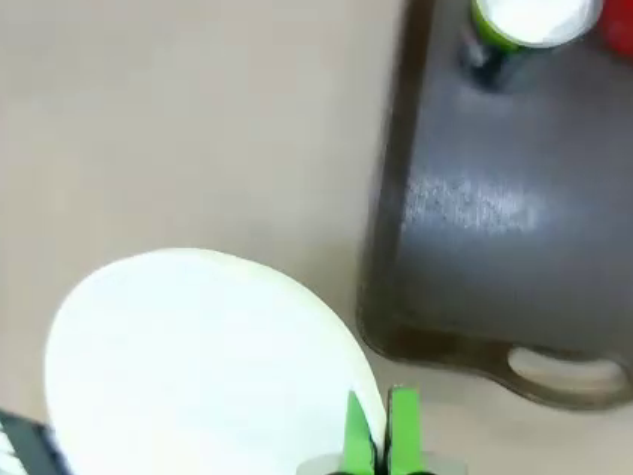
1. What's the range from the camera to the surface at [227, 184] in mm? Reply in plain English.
The photo places the surface at [227, 184] at a depth of 342 millimeters.
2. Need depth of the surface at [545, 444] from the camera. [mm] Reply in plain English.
Along the camera's viewing axis, the surface at [545, 444] is 319 millimeters out.
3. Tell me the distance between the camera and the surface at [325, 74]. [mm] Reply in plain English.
The distance between the lens and the surface at [325, 74] is 324 millimeters.
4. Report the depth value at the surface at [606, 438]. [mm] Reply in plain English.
The distance between the camera and the surface at [606, 438] comes out to 310 millimeters.
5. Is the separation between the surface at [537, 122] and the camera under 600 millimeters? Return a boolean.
True
